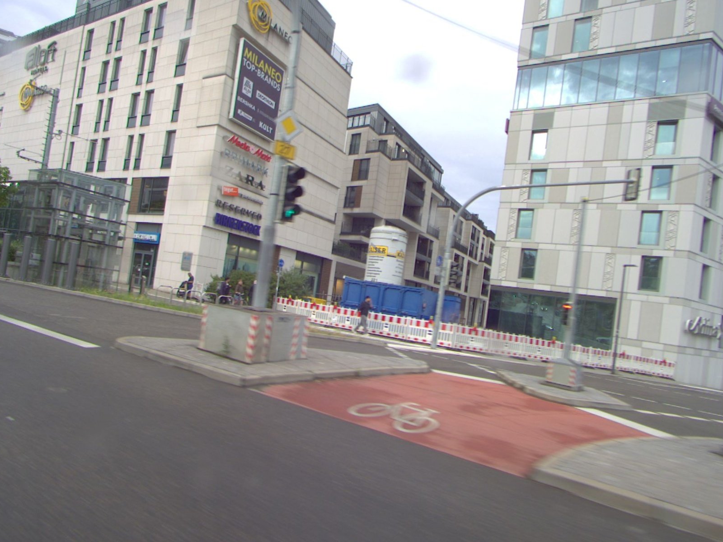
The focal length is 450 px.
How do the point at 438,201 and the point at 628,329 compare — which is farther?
the point at 438,201

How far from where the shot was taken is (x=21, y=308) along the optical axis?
34.6 feet

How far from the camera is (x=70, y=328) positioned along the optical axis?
28.7 ft

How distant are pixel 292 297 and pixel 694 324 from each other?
25.3 metres

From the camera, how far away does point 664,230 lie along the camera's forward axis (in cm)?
2909

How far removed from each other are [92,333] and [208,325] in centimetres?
294

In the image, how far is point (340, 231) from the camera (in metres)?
50.9

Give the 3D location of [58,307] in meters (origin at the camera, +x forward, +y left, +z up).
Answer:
(11.64, 8.04, -0.93)

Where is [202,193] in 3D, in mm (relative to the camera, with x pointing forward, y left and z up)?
(29078, 10398, 4892)

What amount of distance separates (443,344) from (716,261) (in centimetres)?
2360

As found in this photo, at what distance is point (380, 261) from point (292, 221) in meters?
20.7

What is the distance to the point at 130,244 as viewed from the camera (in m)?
32.6

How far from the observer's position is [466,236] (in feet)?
256

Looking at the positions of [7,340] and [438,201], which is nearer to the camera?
[7,340]

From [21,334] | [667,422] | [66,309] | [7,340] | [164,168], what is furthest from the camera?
[164,168]

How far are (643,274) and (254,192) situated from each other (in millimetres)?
27043

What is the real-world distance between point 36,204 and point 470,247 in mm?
68895

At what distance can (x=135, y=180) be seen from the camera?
33.2 m

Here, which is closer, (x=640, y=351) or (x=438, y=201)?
(x=640, y=351)

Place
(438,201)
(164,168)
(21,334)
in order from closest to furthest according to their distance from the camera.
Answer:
(21,334) → (164,168) → (438,201)

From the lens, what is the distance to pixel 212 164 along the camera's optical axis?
29.0 metres

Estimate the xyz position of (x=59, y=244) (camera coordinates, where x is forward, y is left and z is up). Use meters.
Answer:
(18.04, 12.37, 1.04)

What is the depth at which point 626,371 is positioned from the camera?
25.7 m
